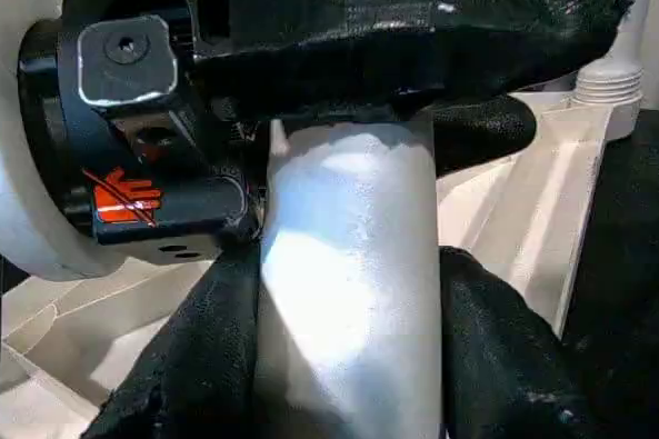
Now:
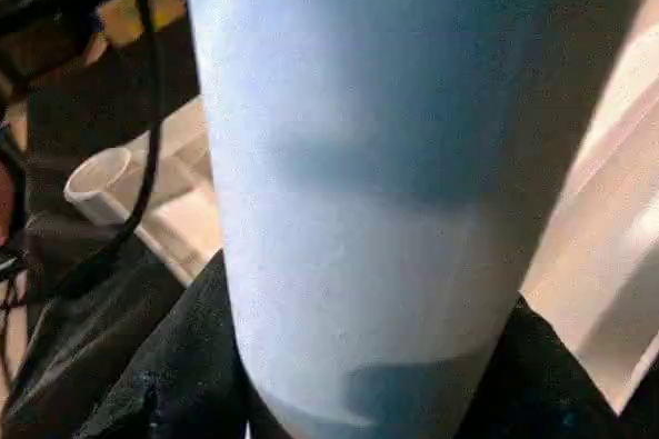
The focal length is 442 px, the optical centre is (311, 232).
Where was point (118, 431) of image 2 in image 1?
on the gripper
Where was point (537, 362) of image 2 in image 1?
on the gripper
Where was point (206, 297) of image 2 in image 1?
on the gripper
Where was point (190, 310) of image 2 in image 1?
on the gripper
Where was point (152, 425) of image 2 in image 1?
on the gripper
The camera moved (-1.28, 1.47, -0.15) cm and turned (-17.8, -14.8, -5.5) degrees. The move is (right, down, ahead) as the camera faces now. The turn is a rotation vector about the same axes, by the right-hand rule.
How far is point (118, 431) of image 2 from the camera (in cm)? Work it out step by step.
In image 1: it moves with the camera, so can't triangulate
Depth ≈ 5.4 cm
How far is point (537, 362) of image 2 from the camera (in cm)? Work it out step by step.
In image 1: it moves with the camera, so can't triangulate
Depth ≈ 6.6 cm
